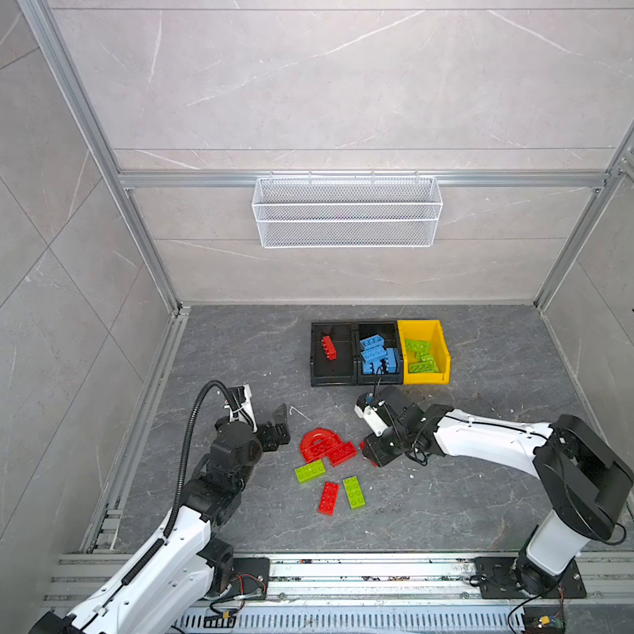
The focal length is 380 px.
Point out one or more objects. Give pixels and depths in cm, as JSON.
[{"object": "yellow plastic bin", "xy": [425, 351], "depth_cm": 110.6}, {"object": "red lego", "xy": [329, 497], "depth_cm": 83.5}, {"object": "green lego", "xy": [425, 364], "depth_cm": 105.5}, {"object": "green lego", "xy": [419, 348], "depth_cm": 109.4}, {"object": "green lego", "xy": [311, 471], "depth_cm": 87.4}, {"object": "white wire mesh basket", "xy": [282, 218], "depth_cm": 95.6}]
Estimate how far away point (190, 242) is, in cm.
109.3
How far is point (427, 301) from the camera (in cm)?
125.5
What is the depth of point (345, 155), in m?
0.904
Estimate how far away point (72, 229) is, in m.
0.797
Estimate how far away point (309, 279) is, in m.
1.198
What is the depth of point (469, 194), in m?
0.989
